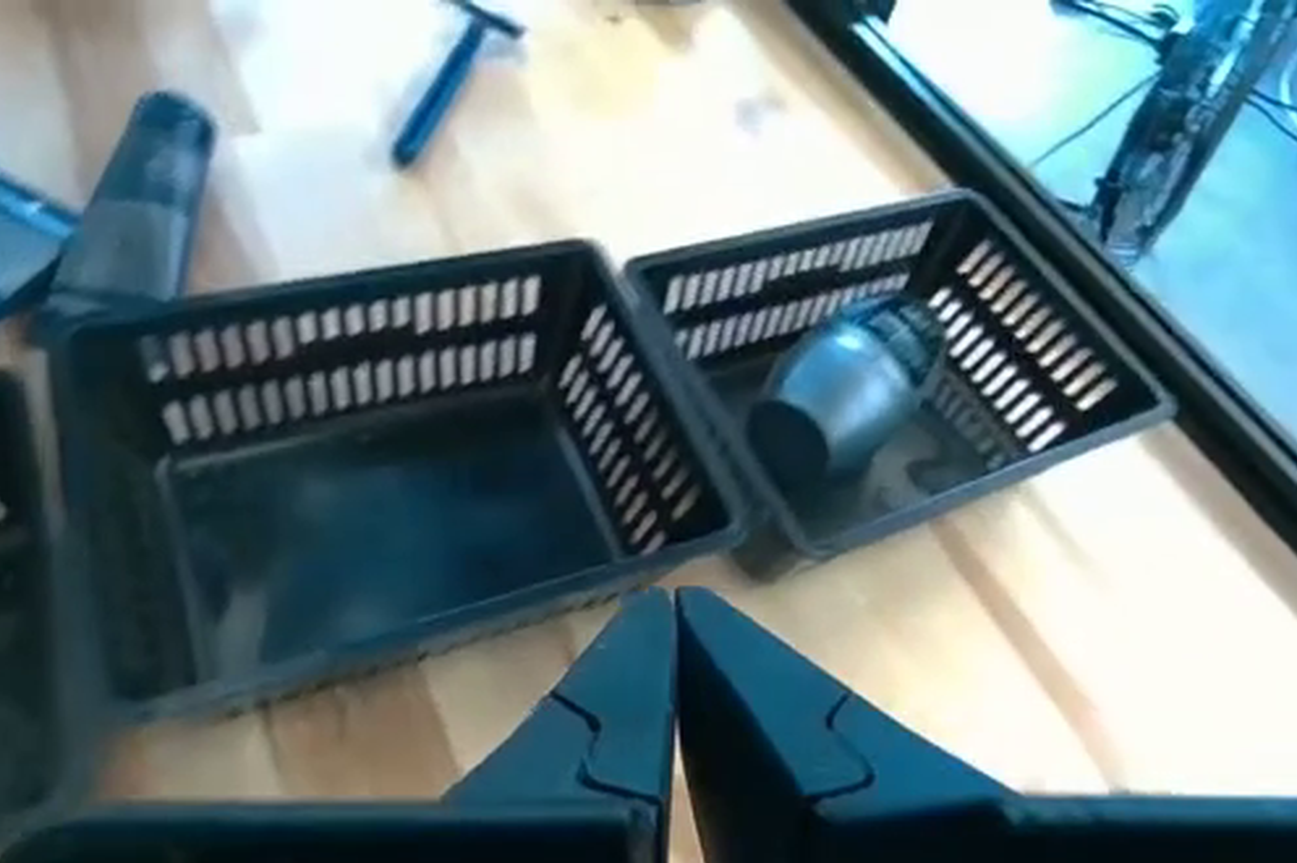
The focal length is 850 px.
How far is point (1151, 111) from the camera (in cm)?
146.5
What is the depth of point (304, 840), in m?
0.035
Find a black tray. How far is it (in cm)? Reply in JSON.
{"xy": [385, 461], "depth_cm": 26.6}
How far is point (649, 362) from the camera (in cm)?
24.2
